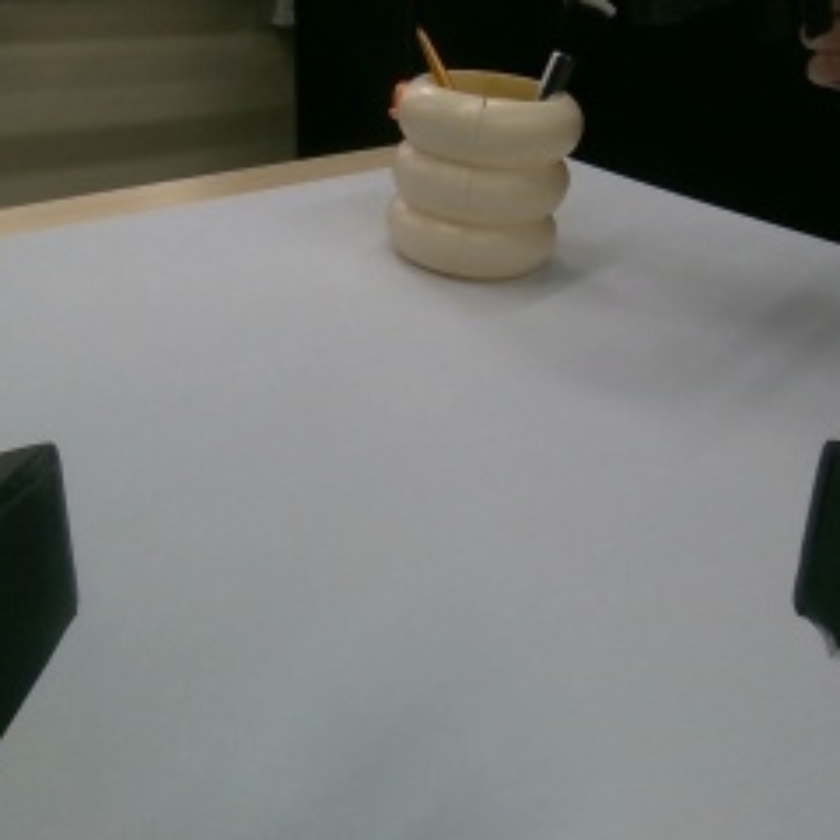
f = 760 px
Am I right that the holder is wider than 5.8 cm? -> yes
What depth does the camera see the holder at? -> 40.2 cm
